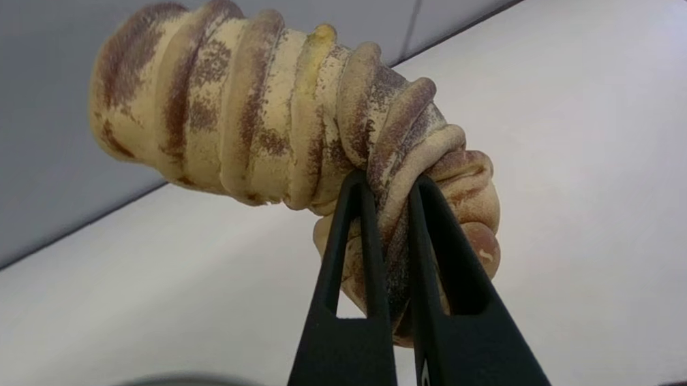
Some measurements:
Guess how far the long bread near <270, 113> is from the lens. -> Approx. 11.0cm.
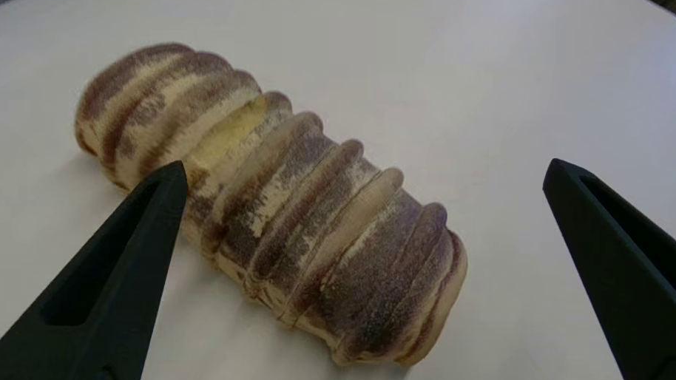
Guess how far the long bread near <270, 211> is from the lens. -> Approx. 15.2cm.
